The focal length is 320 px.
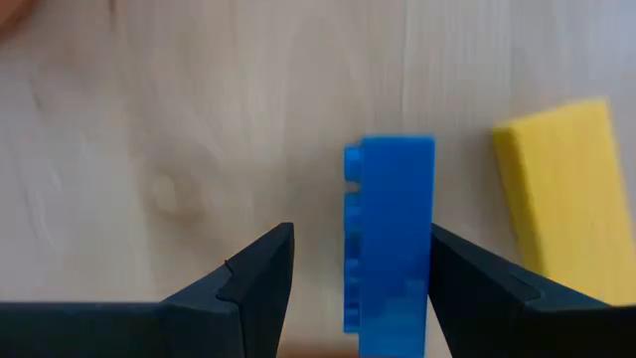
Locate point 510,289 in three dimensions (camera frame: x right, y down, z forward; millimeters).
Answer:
(37, 21, 62)

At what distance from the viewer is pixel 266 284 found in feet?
0.241

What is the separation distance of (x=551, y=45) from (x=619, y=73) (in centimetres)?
3.0

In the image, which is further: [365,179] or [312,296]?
[312,296]

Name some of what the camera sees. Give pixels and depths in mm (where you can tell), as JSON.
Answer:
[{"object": "blue bar block", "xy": [390, 250], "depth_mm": 90}, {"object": "yellow block", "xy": [556, 200]}]

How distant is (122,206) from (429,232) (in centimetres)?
12.4

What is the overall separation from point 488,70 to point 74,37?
0.558 feet

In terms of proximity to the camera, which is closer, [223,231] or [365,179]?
[365,179]

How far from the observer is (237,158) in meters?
0.132

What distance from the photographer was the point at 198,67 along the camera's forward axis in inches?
5.10

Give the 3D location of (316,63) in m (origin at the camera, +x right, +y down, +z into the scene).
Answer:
(-0.002, -0.048, 0.130)

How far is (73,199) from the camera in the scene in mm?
136

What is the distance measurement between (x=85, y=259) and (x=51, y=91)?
0.072 m

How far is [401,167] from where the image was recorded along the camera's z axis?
8.7 cm

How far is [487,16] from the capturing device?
0.419 feet

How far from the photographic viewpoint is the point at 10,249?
0.140m

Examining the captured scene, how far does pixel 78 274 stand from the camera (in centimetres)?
14.0

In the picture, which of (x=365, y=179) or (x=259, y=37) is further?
(x=259, y=37)
